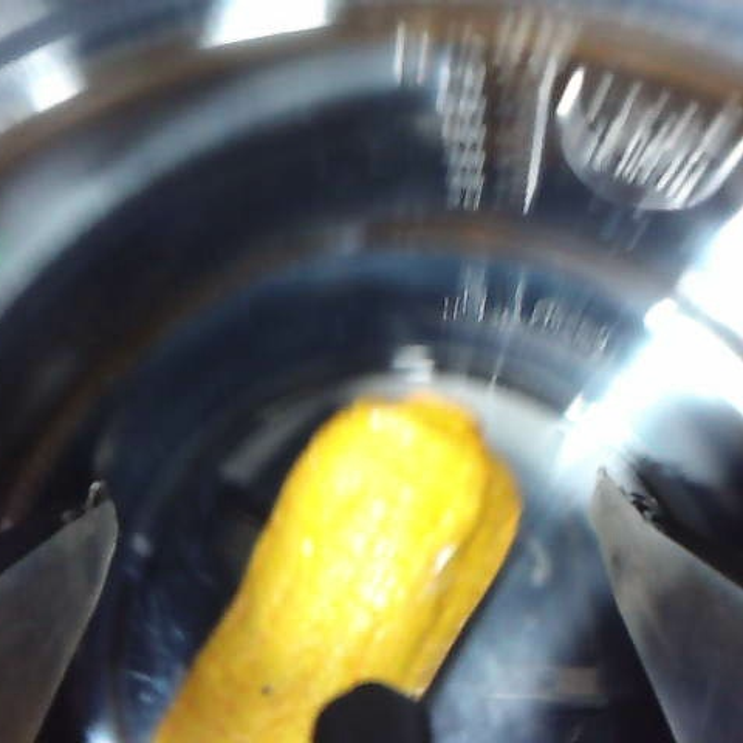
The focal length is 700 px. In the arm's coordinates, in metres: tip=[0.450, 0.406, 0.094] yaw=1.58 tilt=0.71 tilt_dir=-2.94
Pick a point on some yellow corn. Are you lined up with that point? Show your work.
Yellow corn: at (378, 556)
Spot straight below the gripper: (360, 504)
Offset right in the image ≈ 0.006 m
Offset up in the image ≈ -0.010 m
Image right, in the arm's axes = (cos(yaw), sin(yaw)) = (cos(1.58), sin(1.58)) = (-0.009, 1.000)
Image up, in the arm's axes = (-sin(yaw), cos(yaw)) = (-1.000, -0.009)
Move = offset right · image right + offset up · image up = 0.006 · (-0.009, 1.000) + (-0.010) · (-1.000, -0.009) = (0.010, 0.006) m
Target = tip + move = (0.450, 0.406) + (0.010, 0.006) = (0.460, 0.412) m
Distance to move = √(0.010² + 0.006²) = 0.012 m
Lined up (within 0.02 m)? 0.012 < 0.02, so yes
